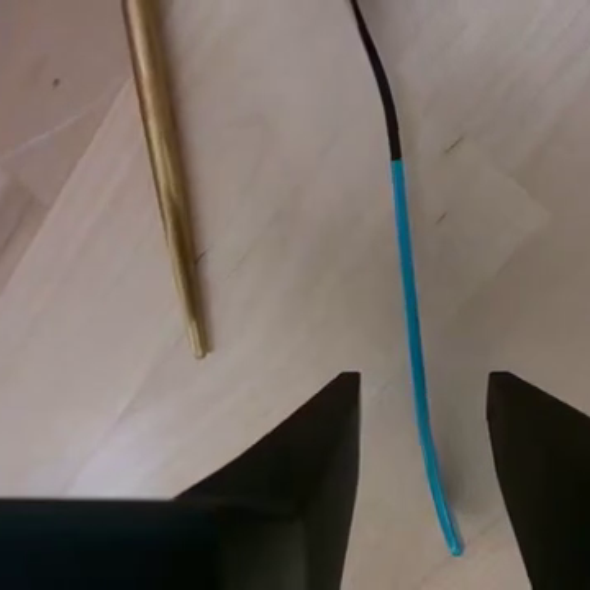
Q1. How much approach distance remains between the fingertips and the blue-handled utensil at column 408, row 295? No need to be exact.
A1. 2 centimeters forward.

